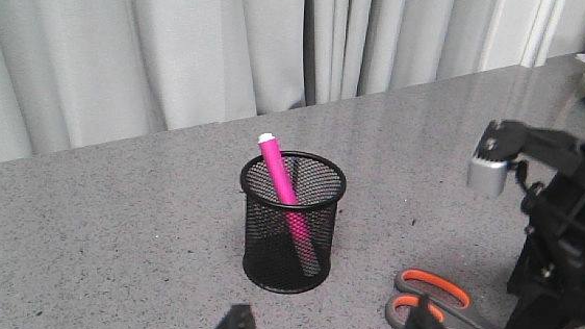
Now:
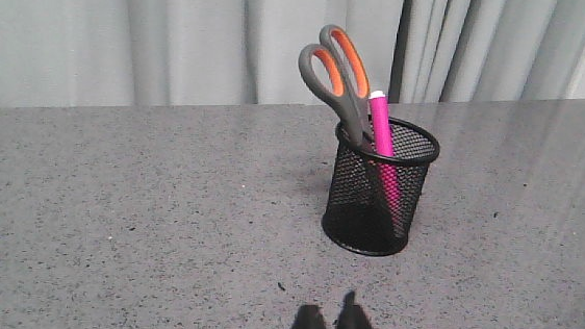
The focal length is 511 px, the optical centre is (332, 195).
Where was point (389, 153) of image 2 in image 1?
[294, 201]
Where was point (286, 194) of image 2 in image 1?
[203, 237]
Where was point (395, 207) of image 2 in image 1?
[307, 249]
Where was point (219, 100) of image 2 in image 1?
[123, 134]
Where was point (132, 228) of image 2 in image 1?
[39, 312]
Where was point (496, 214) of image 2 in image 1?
[414, 222]
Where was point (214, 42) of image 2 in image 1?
[107, 78]
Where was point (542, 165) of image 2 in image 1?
[458, 154]
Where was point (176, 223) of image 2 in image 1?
[86, 296]
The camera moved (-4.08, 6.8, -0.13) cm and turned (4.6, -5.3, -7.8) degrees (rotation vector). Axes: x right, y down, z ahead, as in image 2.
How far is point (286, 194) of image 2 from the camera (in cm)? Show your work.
Match in image 1: (203, 237)
Lens distortion: small
Corrected for the turn = (203, 237) rotated by (-4.6, 5.3, 7.8) degrees = (244, 263)
Parallax in y = 263 − 194 = 69 px
Pixels from centre = 263 − 195 = 68 px
Depth = (focal length × move down − pixels from centre × move ahead) ÷ parallax = (511 × 6.8 − 68 × (-0.13)) ÷ 69 = (3474.8 − (-8.84)) ÷ 69 = 3483.64 ÷ 69 = 50.5 cm
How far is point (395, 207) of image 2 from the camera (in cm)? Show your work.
Match in image 1: (307, 249)
Lens distortion: small
Corrected for the turn = (307, 249) rotated by (-4.6, 5.3, 7.8) degrees = (344, 290)
Parallax in y = 290 − 207 = 83 px
Pixels from centre = 290 − 195 = 95 px
Depth = (focal length × move down − pixels from centre × move ahead) ÷ parallax = (511 × 6.8 − 95 × (-0.13)) ÷ 83 = (3474.8 − (-12.35)) ÷ 83 = 3487.15 ÷ 83 = 42.0 cm
